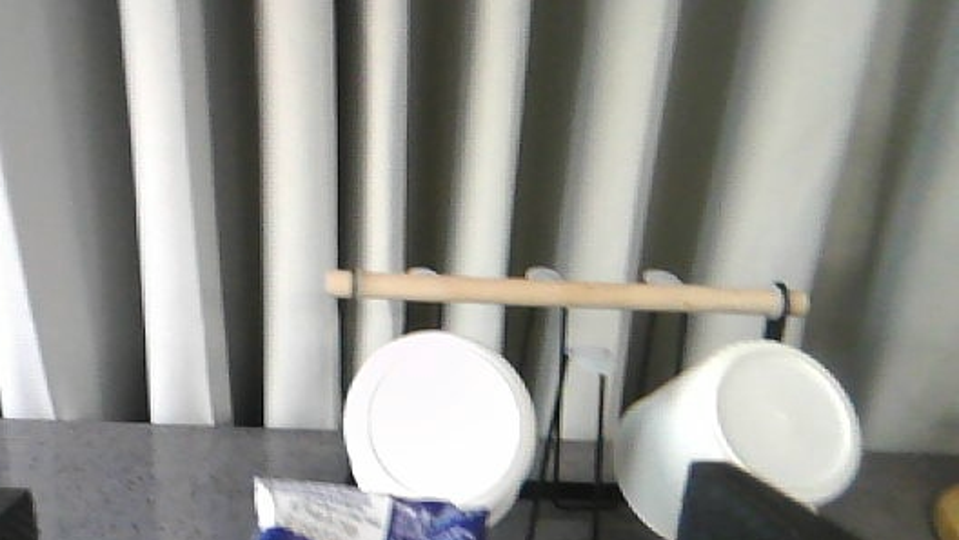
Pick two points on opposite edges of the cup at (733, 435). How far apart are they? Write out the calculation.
Physical size: about 11.5 cm
Endpoints: (615, 463), (852, 407)
Size in pixels = sqrt((852 - 615)^2 + (463 - 407)^2) = 244 px
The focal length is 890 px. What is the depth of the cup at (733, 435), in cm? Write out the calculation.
Depth = focal length * physical size / size in pixels = 890 * 11.5 / 244 = 41.9 cm
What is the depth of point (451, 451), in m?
0.390
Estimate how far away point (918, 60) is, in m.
0.575
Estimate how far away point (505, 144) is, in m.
0.549
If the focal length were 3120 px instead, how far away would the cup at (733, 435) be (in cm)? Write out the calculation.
Depth = focal length * physical size / size in pixels = 3120 * 11.5 / 244 = 147.0 cm
